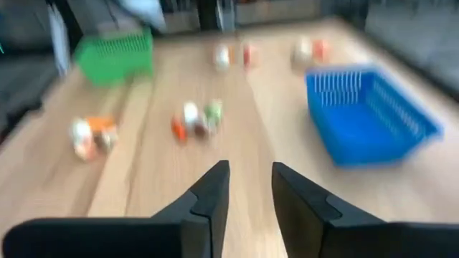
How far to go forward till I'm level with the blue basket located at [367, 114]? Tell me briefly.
24.3cm along the approach axis.
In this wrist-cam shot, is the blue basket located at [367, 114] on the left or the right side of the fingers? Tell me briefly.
I'd say right.
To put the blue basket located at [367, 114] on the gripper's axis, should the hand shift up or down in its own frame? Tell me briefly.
The gripper should go down.
